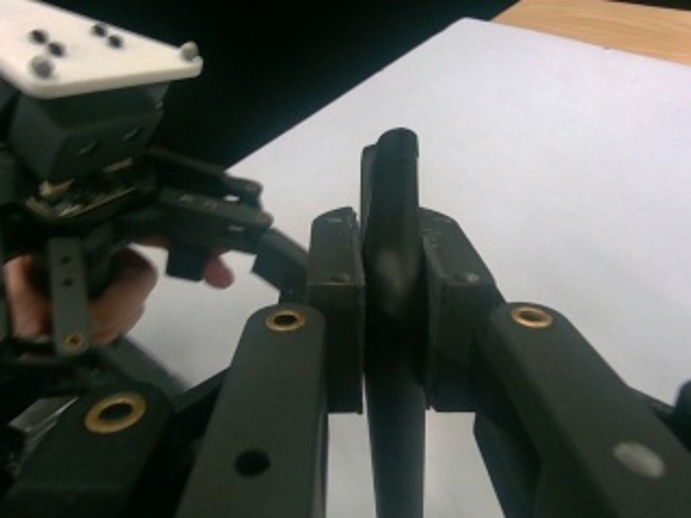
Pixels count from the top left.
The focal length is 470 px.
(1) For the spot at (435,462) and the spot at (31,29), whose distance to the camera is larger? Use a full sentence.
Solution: Looking at the spot at (435,462) and the spot at (31,29), the one further back is the spot at (435,462).
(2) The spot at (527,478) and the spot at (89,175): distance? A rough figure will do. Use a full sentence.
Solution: A straight line from the spot at (527,478) to the spot at (89,175) would be 18cm long.
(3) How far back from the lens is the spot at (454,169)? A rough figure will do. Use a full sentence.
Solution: In camera coordinates, the spot at (454,169) has a depth of 38cm.
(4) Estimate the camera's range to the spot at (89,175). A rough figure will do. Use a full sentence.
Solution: The photo places the spot at (89,175) at a depth of 18cm.
